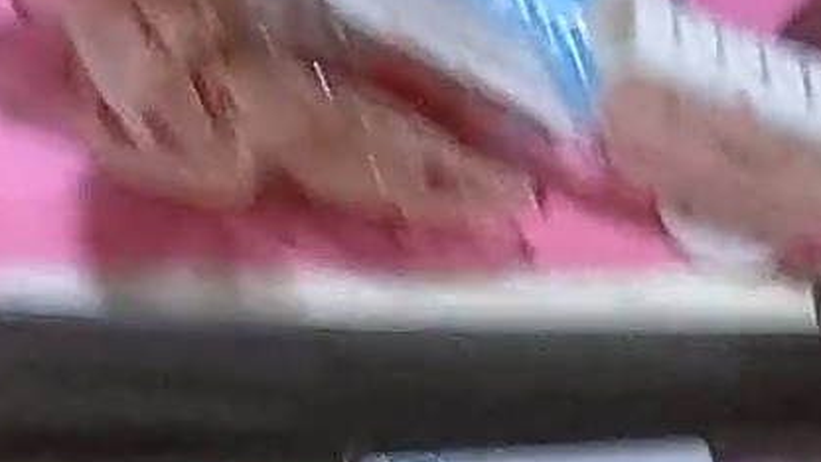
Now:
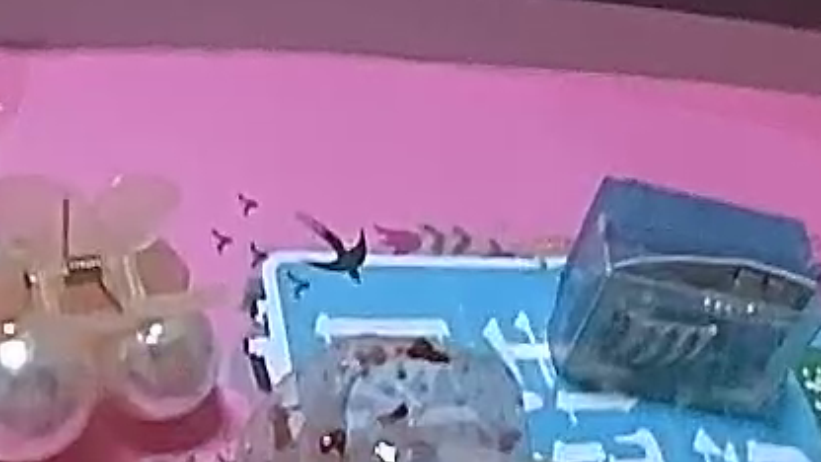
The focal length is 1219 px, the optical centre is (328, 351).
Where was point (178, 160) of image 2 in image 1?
out of view
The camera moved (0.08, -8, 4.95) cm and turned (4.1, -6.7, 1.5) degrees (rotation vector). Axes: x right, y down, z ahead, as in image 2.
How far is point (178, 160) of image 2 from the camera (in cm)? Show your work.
In image 1: out of view, so can't triangulate
Depth ≈ 23.5 cm
